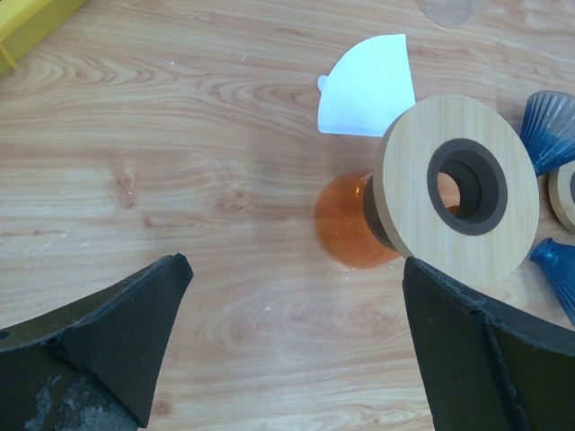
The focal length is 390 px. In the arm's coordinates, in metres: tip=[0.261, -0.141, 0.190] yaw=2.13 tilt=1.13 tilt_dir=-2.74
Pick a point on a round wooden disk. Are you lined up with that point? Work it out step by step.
Round wooden disk: pixel (476, 247)
Going straight down, the gripper lands at: (222, 283)
Offset right in the picture ≈ 0.130 m
Offset up in the picture ≈ 0.019 m
Picture right, in the arm's axes = (cos(yaw), sin(yaw)) = (cos(2.13), sin(2.13)) = (-0.531, 0.848)
Picture up, in the arm's axes = (-sin(yaw), cos(yaw)) = (-0.848, -0.531)
Move = offset right × picture right + offset up × picture up = 0.130 × (-0.531, 0.848) + 0.019 × (-0.848, -0.531) = (-0.085, 0.100) m
Goal = tip + move = (0.261, -0.141) + (-0.085, 0.100) = (0.176, -0.041) m
Length of the move = √((-0.085)² + 0.100²) = 0.131 m
Lined up (within 0.02 m)? 0.131 ≥ 0.02, so no
